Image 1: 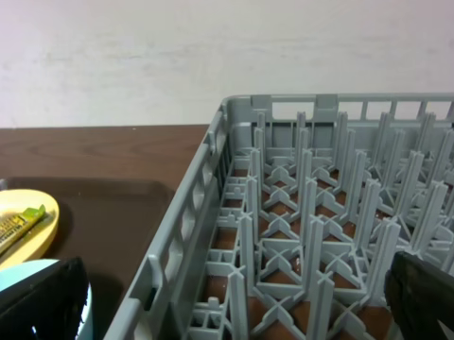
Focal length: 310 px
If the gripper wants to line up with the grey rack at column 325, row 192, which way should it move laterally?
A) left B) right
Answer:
B)
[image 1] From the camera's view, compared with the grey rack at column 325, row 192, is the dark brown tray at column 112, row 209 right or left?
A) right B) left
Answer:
B)
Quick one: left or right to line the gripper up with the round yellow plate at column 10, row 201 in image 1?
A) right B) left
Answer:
B)
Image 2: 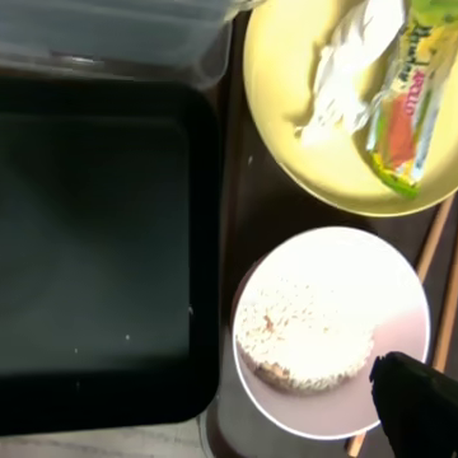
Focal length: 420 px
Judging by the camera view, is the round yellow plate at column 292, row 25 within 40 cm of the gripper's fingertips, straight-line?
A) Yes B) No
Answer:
A)
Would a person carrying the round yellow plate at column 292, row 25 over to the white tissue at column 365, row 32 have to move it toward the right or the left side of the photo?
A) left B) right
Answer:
B)
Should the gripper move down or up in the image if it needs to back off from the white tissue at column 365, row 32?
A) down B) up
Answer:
A)
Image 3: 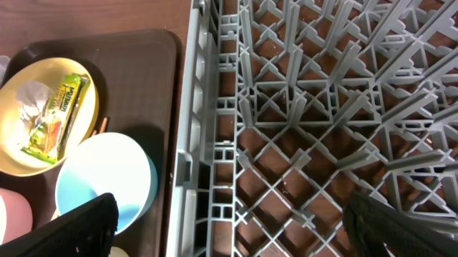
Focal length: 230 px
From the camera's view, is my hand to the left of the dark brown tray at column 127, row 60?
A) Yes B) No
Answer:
B)
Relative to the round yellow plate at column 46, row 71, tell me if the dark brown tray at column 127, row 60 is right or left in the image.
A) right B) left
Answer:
A)
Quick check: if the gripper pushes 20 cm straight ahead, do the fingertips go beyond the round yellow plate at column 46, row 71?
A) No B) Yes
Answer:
A)
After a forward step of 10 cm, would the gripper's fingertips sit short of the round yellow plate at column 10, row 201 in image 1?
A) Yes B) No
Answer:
A)
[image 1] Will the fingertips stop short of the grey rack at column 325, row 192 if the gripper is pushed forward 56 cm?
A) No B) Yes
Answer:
A)
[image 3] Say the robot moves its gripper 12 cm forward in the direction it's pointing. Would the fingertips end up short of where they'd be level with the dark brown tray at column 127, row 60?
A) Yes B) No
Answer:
A)
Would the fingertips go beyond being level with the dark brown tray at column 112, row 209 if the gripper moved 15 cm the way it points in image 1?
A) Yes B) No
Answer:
B)
